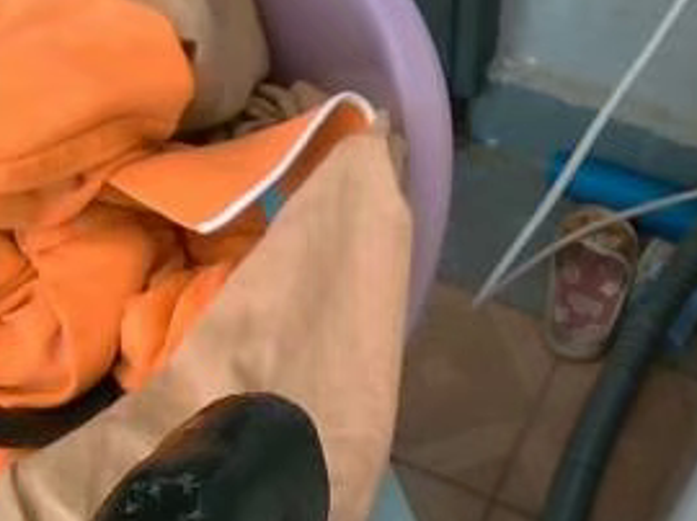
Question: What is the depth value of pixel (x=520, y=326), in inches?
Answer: 37.1 inches

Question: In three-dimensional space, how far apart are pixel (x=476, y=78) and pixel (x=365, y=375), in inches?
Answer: 31.2 inches

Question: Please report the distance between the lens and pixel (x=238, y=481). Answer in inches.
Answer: 3.2 inches

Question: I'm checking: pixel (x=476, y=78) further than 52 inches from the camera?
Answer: nope

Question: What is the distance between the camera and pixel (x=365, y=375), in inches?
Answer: 9.1 inches

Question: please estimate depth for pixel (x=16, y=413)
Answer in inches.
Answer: 10.3 inches

